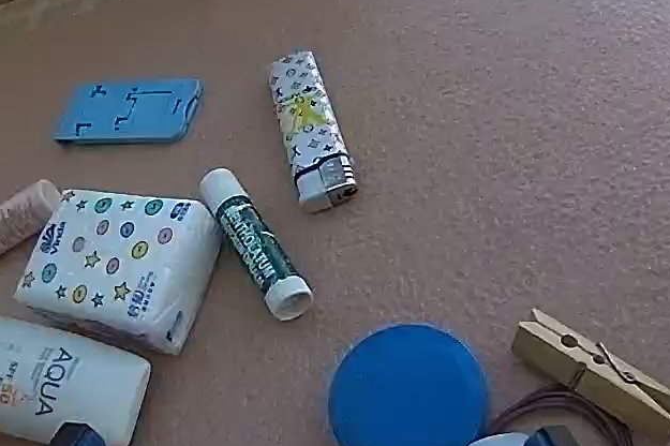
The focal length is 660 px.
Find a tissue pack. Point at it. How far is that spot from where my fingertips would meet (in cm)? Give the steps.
Where the fingertips would meet: at (316, 441), depth ≈ 12.9 cm
Tissue pack: at (121, 266), depth ≈ 23.6 cm
Forward = object depth - fingertip depth = 23.6 - 12.9 = 10.7 cm
Right of the fingertips ≈ -7.0 cm
Down from the fingertips ≈ -3.4 cm
Straight-line distance = sqrt(forward^2 + right^2 + down^2) = sqrt(10.7^2 + (-7.0)^2 + (-3.4)^2) = 13.2 cm
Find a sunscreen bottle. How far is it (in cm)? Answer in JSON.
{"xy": [19, 373], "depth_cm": 23.2}
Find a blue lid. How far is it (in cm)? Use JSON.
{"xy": [407, 402], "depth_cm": 19.6}
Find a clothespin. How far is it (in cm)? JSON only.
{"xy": [598, 368], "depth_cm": 18.2}
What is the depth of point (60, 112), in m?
0.341
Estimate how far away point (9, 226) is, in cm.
28.7
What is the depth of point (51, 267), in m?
0.248
